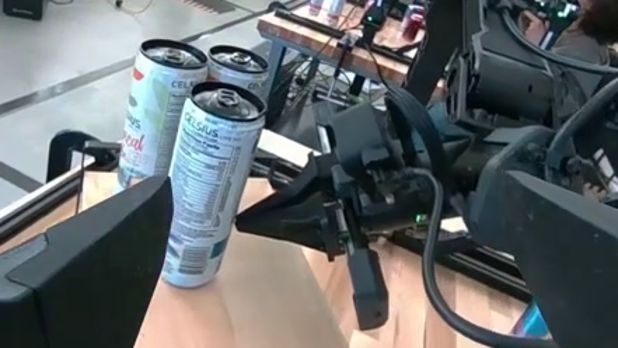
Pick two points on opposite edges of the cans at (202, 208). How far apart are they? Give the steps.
Actual size ≈ 16.5 cm
Endpoints: (185, 288), (230, 84)
Size in pixels = √((230 - 185)² + (288 - 84)²) = 209 px
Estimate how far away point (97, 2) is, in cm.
401.5
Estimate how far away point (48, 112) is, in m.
2.326
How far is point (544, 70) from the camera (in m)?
0.343
